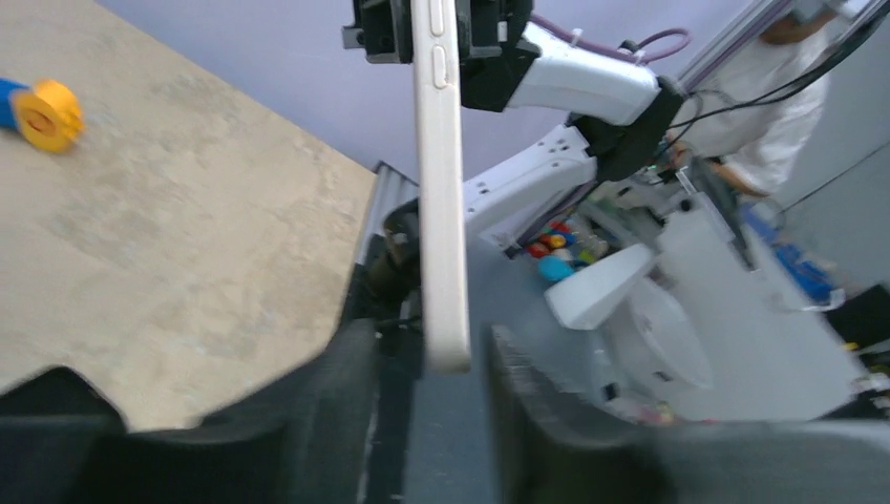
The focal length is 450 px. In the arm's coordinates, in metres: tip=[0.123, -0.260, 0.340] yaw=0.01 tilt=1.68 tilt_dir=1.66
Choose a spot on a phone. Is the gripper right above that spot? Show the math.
Phone: pixel (452, 286)
Spot straight below the gripper: below the picture
Error right in the picture ≈ -0.011 m
Error up in the picture ≈ -0.012 m (measured parallel to the ground, though from here the point appears above the landing spot)
Picture right, in the arm's axes = (cos(yaw), sin(yaw)) = (cos(0.01), sin(0.01)) = (1.000, 0.010)
Picture up, in the arm's axes = (-sin(yaw), cos(yaw)) = (-0.010, 1.000)
Move = error right * picture right + error up * picture up = -0.011 * (1.000, 0.010) + (-0.012) * (-0.010, 1.000) = (-0.011, -0.012) m
Goal = tip + move = (0.123, -0.260) + (-0.011, -0.012) = (0.112, -0.272) m
Distance to move = sqrt((-0.011)^2 + (-0.012)^2) = 0.016 m
Lined up (within 0.02 m)? 0.016 < 0.02, so yes
